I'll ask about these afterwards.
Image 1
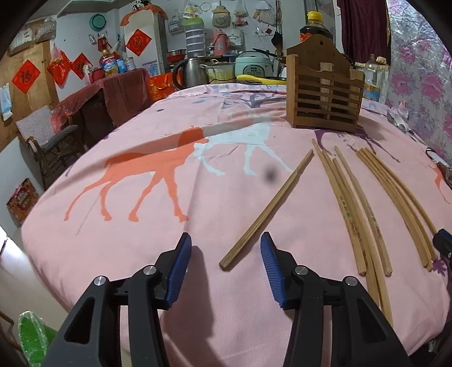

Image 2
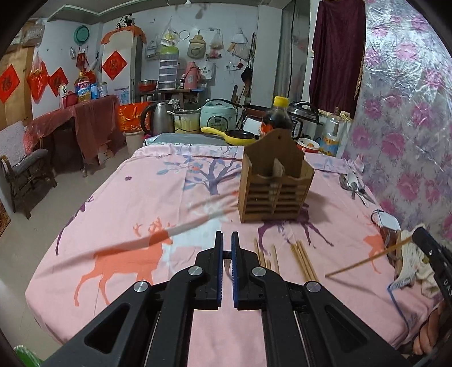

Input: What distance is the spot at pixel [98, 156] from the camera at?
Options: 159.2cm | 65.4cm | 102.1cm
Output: 159.2cm
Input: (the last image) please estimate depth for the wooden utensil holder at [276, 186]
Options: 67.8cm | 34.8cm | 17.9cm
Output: 34.8cm
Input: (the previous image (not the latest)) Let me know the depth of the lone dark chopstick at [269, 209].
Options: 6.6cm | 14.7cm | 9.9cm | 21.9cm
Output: 14.7cm
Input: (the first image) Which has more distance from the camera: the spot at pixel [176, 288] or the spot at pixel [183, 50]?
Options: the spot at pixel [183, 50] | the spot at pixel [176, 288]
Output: the spot at pixel [183, 50]
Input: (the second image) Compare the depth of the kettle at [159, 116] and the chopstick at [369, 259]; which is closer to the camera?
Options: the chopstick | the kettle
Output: the chopstick
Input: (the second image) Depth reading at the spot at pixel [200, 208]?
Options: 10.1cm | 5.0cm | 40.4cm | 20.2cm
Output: 40.4cm
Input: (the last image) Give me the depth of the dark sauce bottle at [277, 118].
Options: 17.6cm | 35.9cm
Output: 35.9cm
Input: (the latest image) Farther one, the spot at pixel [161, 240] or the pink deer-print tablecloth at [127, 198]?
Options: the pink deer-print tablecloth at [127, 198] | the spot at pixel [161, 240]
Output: the pink deer-print tablecloth at [127, 198]
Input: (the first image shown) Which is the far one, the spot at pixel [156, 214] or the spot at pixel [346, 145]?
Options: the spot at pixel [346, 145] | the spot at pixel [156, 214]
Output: the spot at pixel [346, 145]
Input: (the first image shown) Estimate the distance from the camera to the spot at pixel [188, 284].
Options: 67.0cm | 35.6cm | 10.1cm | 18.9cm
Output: 10.1cm
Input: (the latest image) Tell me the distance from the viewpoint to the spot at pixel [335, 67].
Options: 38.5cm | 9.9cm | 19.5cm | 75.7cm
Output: 75.7cm
